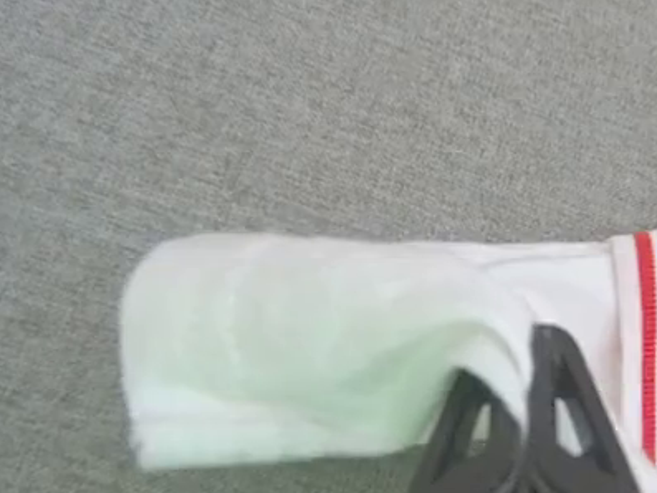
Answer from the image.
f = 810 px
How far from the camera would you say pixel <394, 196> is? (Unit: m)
Approximately 0.174 metres.
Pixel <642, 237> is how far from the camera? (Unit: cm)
Approximately 16.6 centimetres.
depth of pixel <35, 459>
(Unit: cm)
Roughly 14.6 centimetres.
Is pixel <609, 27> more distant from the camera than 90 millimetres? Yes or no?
Yes
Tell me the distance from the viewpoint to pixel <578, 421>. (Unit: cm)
I'd say 9.0 centimetres.
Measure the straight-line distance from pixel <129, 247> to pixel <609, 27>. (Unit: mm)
They're about 129 millimetres apart.
